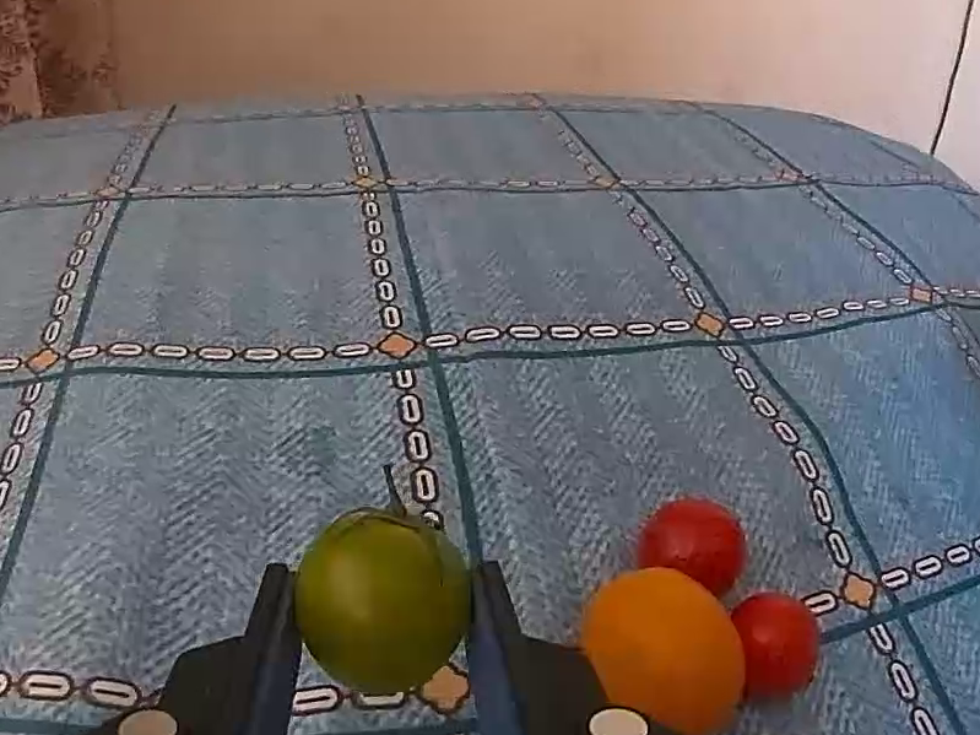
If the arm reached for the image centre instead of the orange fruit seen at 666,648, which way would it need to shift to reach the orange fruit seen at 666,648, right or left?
right

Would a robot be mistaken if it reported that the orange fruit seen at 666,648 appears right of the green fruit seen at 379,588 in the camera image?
no

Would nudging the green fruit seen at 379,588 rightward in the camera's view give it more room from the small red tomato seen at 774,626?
no

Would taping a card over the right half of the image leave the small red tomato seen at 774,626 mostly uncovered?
no

